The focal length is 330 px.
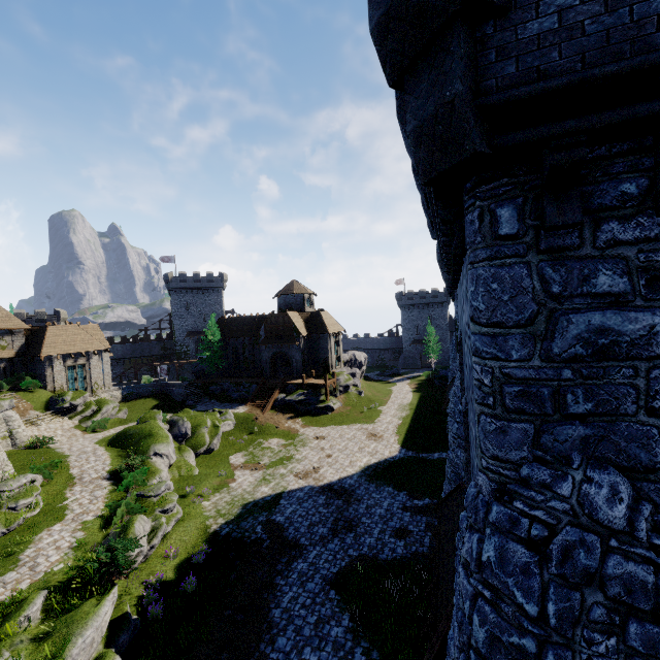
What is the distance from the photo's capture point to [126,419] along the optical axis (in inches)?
1369

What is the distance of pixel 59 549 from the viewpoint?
15.2m

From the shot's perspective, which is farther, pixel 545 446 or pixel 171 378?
pixel 171 378

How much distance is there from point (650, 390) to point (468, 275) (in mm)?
2257

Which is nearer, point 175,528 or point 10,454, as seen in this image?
point 175,528

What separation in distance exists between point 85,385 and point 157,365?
2271 cm

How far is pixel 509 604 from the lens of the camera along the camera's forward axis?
359 centimetres

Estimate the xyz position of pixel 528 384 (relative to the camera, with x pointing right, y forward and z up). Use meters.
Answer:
(2.34, 3.89, -0.64)

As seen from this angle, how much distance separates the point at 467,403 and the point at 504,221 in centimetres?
473

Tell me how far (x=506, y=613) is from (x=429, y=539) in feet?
55.2

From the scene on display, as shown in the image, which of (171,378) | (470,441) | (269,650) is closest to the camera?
(470,441)

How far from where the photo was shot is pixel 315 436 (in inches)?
1316

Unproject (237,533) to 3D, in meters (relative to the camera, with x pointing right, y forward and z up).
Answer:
(-5.31, 19.00, -11.73)

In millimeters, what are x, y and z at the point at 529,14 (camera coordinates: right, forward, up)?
(1985, 3283, 3134)

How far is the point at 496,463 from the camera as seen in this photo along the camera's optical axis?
413 centimetres

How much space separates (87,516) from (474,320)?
2260 centimetres

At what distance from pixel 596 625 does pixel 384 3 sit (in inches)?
278

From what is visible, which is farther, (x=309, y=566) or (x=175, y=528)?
(x=175, y=528)

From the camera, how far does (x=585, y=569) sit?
3344 millimetres

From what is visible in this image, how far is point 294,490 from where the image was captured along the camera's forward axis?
2314cm

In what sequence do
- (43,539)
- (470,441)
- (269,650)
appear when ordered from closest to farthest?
(470,441)
(269,650)
(43,539)

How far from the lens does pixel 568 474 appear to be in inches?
144

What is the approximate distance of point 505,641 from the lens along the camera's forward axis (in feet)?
11.7
